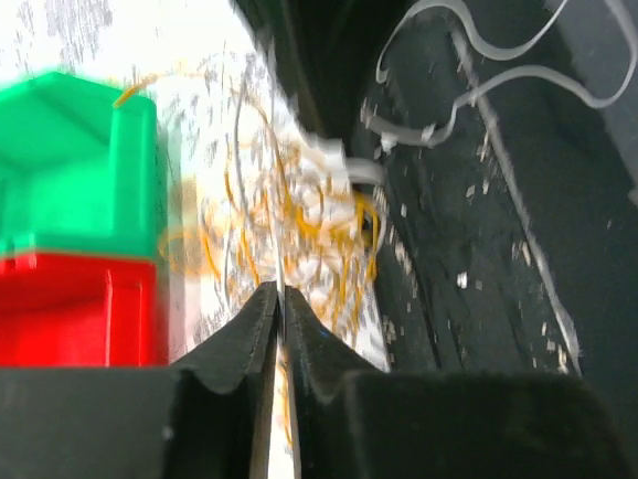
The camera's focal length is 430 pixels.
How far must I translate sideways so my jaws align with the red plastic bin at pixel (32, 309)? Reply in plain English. Best guess: 185 mm to the left.
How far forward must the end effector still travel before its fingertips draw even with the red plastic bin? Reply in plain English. About 81 mm along the axis.
